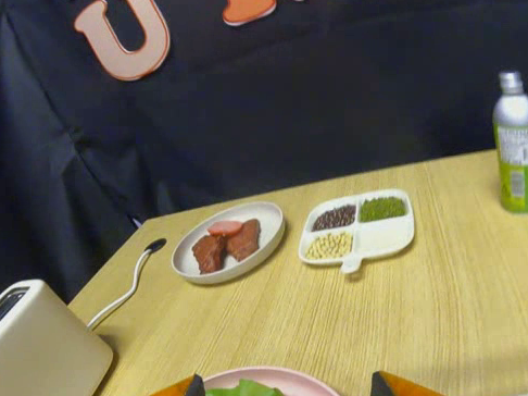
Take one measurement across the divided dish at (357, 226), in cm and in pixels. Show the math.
True size ≈ 16.4 cm
Opposite edges: (299, 244), (414, 223)
Size in the image = √((414 - 299)² + (244 - 223)²) = 117 px
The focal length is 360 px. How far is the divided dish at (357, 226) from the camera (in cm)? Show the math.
Distance = focal length × true size / size in the image = 360 × 16.4 / 117 = 50.5 cm
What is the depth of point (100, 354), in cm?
40.4
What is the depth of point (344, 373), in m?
0.30
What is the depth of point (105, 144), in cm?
101.0
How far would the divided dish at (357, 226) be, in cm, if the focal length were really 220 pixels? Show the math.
Distance = focal length × true size / size in the image = 220 × 16.4 / 117 = 30.8 cm
